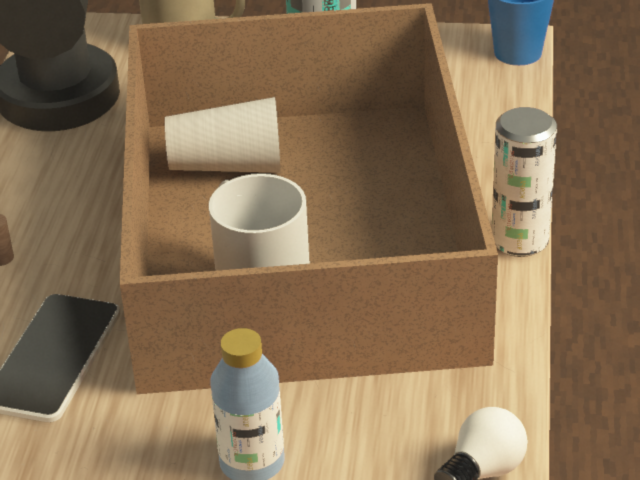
Estimate the actual length of the cup located at (225, 139). -> It comes to about 11 cm.
Quick check: width of the cup located at (225, 139)? -> Just about 6 cm.
Where along the depth axis is the phone located at (54, 356), counting from the camera? -> It's 133 cm away.
What would you say the width of the can located at (523, 180) is? -> 5 cm wide.
